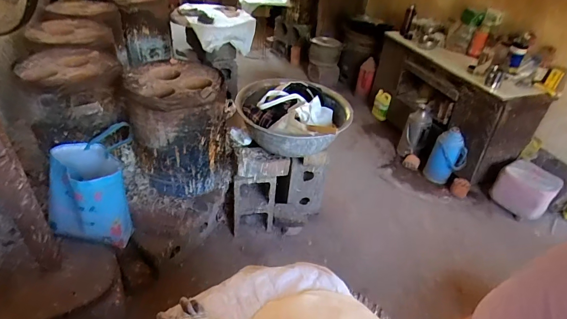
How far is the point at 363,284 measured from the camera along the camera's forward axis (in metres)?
1.79

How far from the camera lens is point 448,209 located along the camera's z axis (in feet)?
7.62

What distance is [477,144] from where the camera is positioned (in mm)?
2373

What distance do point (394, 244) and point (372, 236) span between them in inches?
5.17

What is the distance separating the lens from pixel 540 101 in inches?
91.95

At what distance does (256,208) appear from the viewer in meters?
1.75

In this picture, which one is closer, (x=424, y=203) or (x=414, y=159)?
(x=424, y=203)

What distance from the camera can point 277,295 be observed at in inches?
34.16

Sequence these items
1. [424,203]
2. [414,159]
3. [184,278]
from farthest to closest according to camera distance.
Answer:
1. [414,159]
2. [424,203]
3. [184,278]

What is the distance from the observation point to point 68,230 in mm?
1354

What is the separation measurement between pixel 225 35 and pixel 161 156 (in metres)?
1.45

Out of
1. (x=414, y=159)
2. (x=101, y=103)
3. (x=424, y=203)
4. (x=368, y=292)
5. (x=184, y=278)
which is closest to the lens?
(x=101, y=103)

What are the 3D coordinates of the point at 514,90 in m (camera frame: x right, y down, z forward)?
(1.579, -0.474, 2.360)

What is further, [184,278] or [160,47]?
[160,47]

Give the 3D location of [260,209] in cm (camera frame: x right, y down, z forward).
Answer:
(-11.7, 25.5, 175.4)

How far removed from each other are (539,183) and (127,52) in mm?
2897

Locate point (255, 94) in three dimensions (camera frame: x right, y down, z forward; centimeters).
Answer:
(-14.1, -33.1, 174.2)

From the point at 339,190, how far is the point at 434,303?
2.752 ft

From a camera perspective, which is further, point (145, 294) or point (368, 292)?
point (368, 292)

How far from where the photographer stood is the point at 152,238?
151.1 centimetres

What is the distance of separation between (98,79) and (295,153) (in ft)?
2.79

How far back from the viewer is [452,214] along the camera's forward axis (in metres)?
2.28

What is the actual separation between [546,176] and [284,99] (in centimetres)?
194.0
